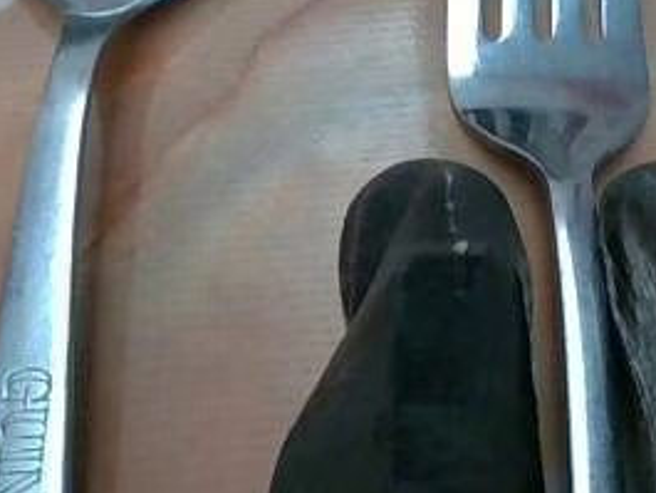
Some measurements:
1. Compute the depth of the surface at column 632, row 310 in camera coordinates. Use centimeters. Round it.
9 cm
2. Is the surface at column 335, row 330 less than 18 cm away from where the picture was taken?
yep
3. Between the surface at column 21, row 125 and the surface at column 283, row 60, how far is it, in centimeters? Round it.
3 cm
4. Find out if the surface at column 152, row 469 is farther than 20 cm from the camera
nope
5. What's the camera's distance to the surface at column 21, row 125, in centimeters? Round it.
11 cm
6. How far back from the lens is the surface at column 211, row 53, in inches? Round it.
5 in
